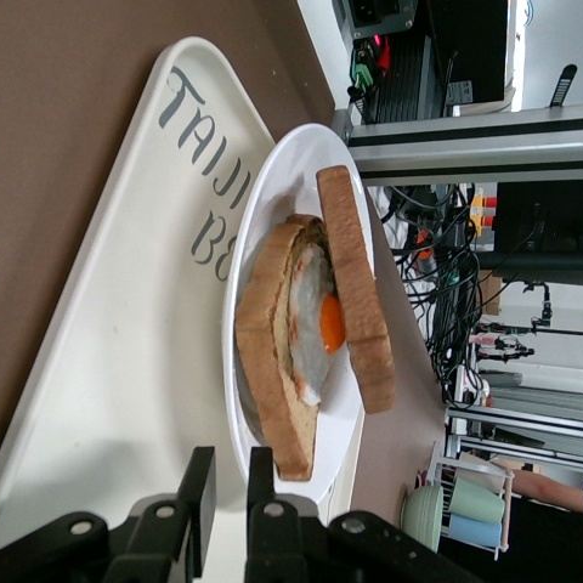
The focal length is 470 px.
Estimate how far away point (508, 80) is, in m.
0.562
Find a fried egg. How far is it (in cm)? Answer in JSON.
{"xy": [326, 326], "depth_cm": 26.0}
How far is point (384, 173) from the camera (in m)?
0.392
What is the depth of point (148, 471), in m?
0.201
